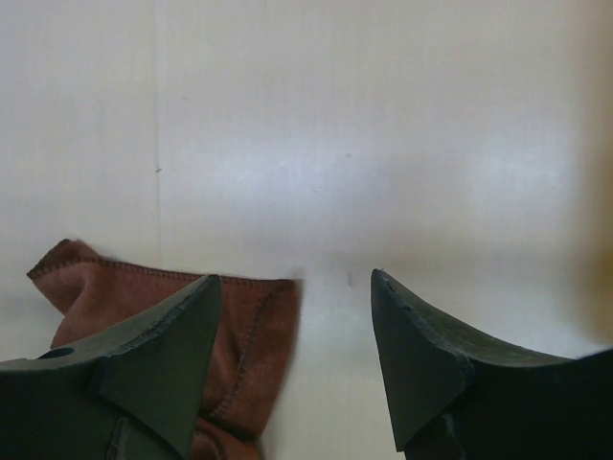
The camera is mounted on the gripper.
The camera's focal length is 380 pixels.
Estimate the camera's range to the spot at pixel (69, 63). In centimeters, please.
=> 28.3 cm.
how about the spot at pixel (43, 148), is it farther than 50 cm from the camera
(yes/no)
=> No.
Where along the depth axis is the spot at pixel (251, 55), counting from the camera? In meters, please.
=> 0.232 m.
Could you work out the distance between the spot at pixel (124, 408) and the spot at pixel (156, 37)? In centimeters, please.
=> 25.6 cm.
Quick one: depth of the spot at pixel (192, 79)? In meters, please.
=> 0.248 m.
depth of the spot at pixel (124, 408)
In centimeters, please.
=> 7.2 cm.
